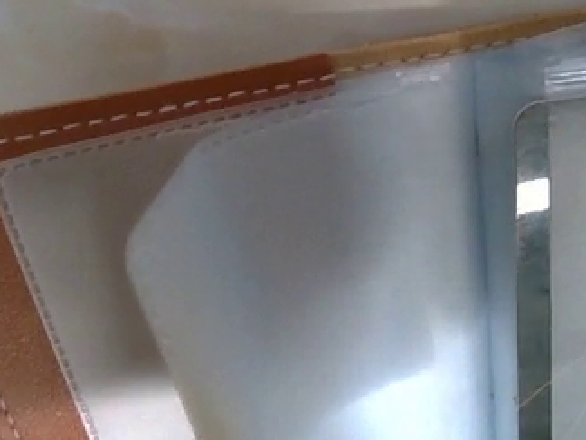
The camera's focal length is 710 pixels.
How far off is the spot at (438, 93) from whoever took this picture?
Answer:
Approx. 0.092 m.
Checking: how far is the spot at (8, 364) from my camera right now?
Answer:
Approx. 0.118 m.
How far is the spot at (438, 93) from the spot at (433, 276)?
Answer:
Approx. 0.026 m.
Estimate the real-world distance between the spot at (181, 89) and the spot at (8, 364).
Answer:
Approx. 0.055 m.
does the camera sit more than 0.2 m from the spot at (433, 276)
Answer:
No.
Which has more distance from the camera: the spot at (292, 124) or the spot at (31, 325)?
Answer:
The spot at (31, 325).
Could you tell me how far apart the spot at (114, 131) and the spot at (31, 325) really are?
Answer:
Approx. 0.035 m.
